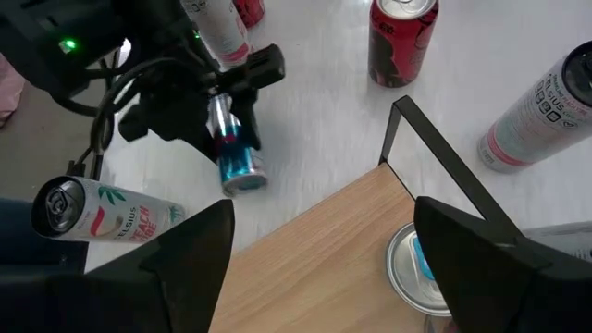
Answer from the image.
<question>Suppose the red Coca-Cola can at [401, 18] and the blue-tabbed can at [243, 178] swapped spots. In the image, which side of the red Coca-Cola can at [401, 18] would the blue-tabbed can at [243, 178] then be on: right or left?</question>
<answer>right</answer>
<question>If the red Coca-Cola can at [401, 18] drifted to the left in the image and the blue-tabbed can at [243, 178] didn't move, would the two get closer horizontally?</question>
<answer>yes</answer>
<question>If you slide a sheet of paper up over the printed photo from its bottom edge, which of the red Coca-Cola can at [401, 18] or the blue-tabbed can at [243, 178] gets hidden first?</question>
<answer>the blue-tabbed can</answer>
